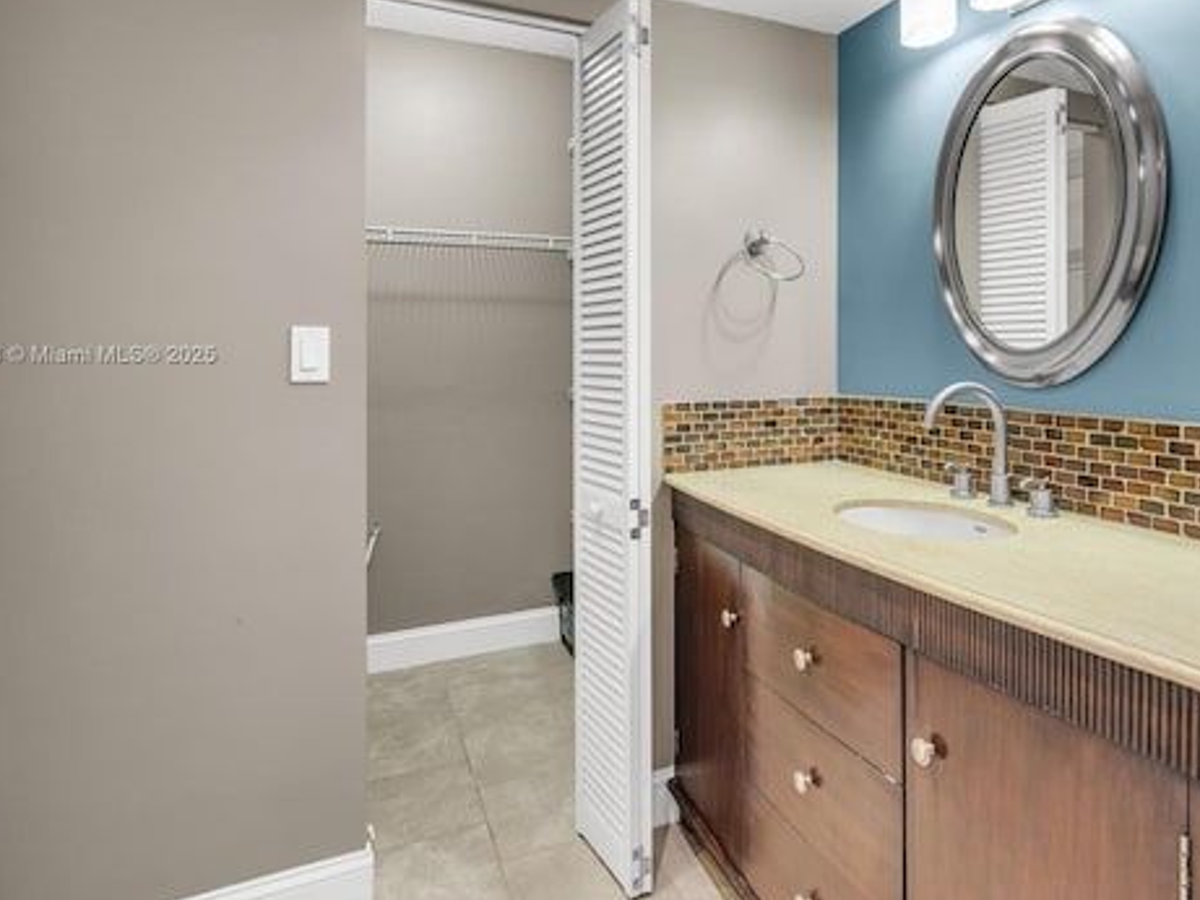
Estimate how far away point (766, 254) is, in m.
2.288
